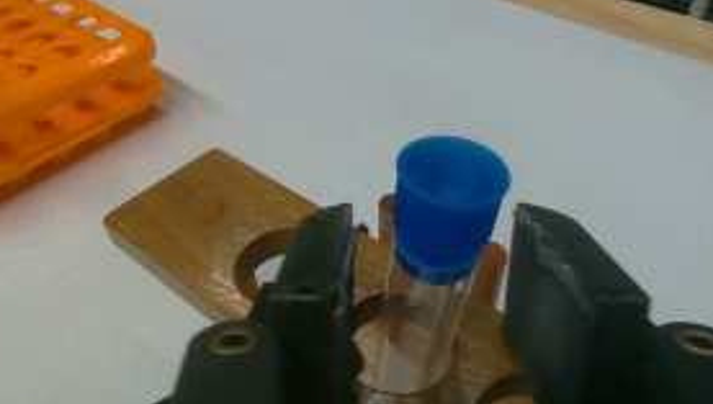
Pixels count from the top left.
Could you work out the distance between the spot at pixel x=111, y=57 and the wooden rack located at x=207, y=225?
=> 17.7 cm
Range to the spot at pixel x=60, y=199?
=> 26.7 cm
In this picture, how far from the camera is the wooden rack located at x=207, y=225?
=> 12.9 cm
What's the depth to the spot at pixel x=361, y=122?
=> 29.9 cm
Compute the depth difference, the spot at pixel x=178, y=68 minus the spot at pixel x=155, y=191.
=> 20.9 cm
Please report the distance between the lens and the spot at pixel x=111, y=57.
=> 26.9 cm
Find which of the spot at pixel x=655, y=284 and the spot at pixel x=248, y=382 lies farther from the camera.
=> the spot at pixel x=655, y=284
